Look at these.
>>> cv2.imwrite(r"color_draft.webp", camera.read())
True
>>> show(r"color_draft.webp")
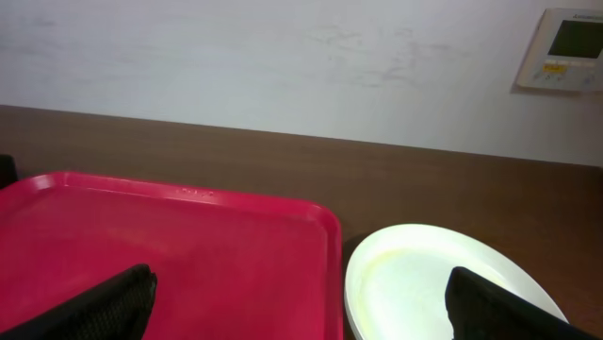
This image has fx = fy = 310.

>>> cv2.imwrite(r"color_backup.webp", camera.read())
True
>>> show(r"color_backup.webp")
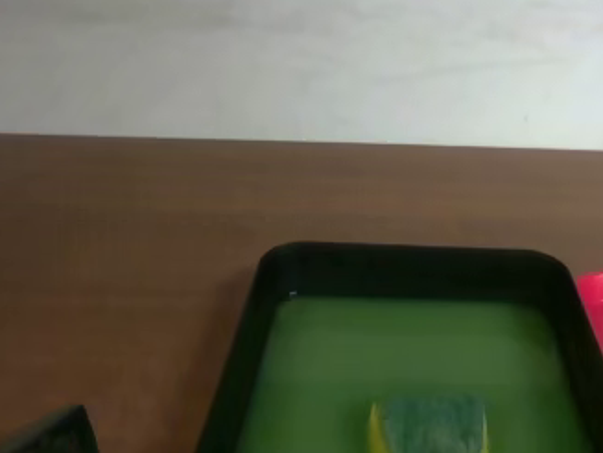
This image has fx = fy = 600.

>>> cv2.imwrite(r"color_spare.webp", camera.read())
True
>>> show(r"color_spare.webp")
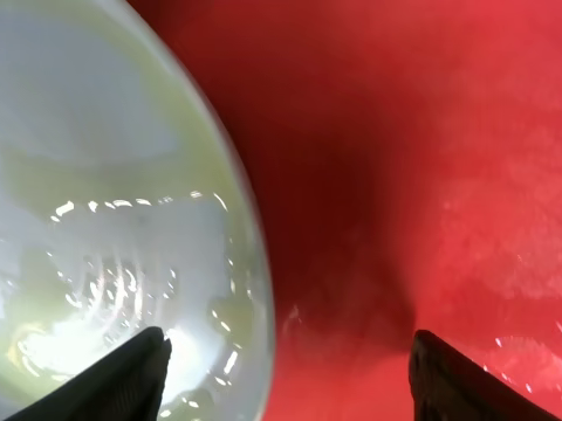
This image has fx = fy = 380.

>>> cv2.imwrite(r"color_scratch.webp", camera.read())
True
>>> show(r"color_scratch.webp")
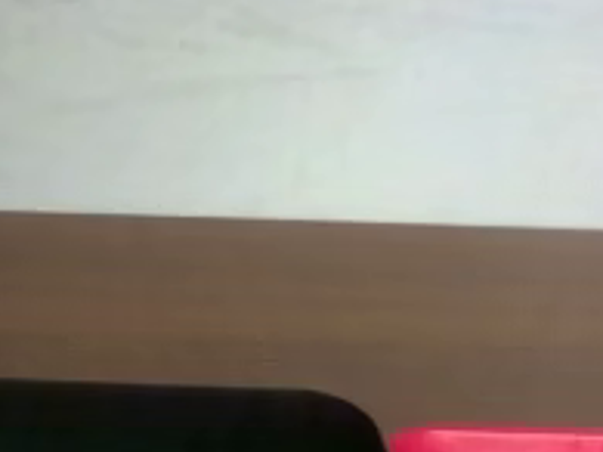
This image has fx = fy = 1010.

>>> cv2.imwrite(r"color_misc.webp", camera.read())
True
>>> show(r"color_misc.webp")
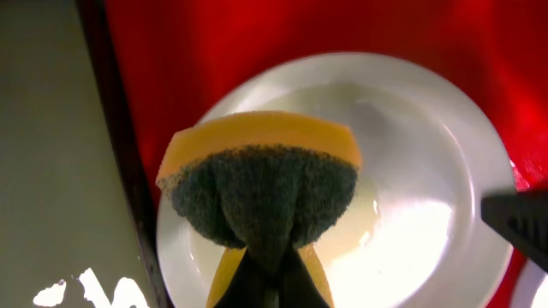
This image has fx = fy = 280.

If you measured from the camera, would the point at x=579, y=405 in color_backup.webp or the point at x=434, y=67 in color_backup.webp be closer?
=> point at x=579, y=405 in color_backup.webp
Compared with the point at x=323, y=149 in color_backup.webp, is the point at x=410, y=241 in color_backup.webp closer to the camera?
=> Yep.
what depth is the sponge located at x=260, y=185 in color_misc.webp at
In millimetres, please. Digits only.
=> 74
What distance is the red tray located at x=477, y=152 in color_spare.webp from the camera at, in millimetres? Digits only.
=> 82
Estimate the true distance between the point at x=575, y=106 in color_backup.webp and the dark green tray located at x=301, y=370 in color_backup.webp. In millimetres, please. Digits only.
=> 416
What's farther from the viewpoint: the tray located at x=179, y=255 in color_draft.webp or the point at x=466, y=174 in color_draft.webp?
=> point at x=466, y=174 in color_draft.webp
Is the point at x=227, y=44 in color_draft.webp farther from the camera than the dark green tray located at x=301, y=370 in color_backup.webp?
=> Yep.
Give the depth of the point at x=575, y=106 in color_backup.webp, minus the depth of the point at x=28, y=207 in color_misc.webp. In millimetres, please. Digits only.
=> 420
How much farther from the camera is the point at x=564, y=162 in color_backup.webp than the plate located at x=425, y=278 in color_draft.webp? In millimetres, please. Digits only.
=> 255
